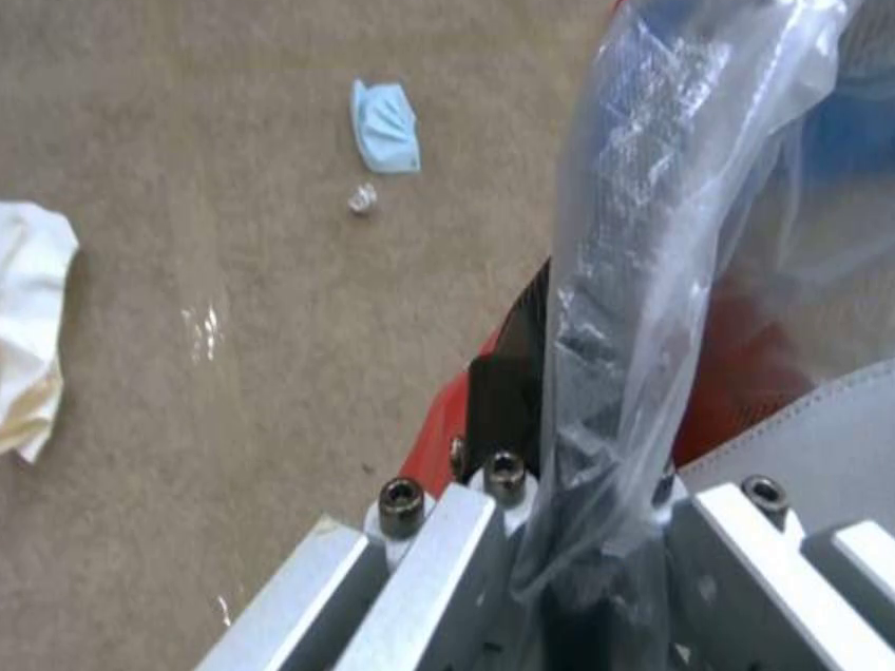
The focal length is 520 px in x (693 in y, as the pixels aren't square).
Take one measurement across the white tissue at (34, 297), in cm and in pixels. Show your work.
Physical size ≈ 20.7 cm
Edge pixels: (34, 205), (34, 460)
Size in pixels = 460 − 205 = 255 px
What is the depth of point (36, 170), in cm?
54.5
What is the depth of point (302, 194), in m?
0.610
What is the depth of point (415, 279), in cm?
59.5
